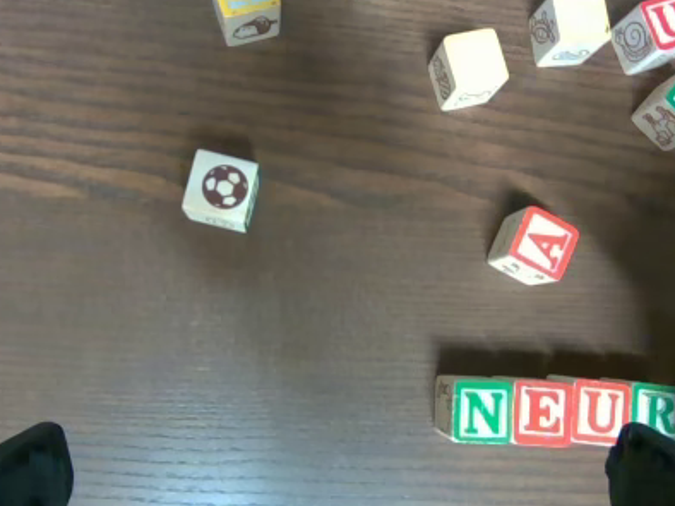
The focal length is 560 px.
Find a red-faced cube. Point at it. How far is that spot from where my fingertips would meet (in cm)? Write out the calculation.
Where the fingertips would meet: pixel (329, 456), depth ≈ 9.5 cm
Red-faced cube: pixel (533, 244), depth ≈ 27.9 cm
Ahead = object depth - fingertip depth = 27.9 - 9.5 = 18.4 cm
Right of the fingertips ≈ 10.1 cm
Down from the fingertips ≈ -4.1 cm
Straight-line distance = √(ahead² + right² + down²) = √(18.4² + 10.1² + (-4.1)²) = 21.4 cm
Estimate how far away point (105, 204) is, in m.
0.286
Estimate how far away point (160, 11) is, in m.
0.303
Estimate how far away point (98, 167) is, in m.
0.288
